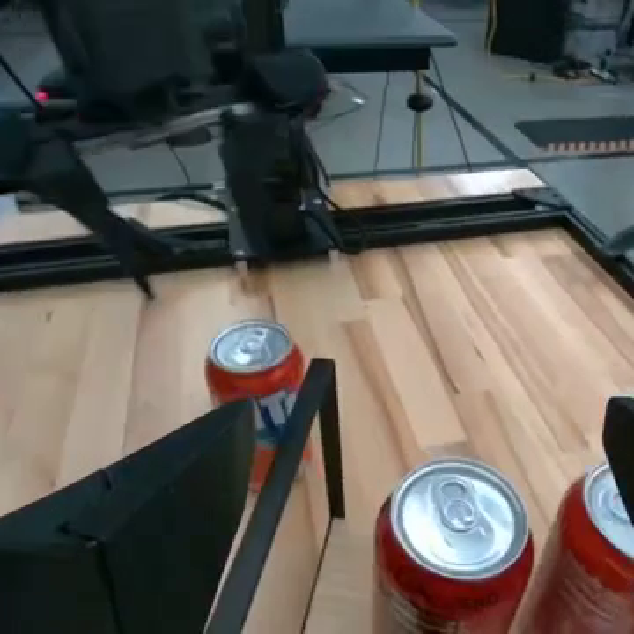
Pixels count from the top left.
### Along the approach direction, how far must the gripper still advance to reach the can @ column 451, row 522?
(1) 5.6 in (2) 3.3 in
2

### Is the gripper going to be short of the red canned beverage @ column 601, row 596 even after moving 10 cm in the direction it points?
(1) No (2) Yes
1

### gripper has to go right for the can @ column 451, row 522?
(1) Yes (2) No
1

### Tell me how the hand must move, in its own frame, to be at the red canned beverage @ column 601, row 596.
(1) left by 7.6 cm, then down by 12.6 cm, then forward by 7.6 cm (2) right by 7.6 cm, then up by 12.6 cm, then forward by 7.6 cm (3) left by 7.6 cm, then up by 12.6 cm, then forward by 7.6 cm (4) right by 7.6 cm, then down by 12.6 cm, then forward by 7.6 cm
4

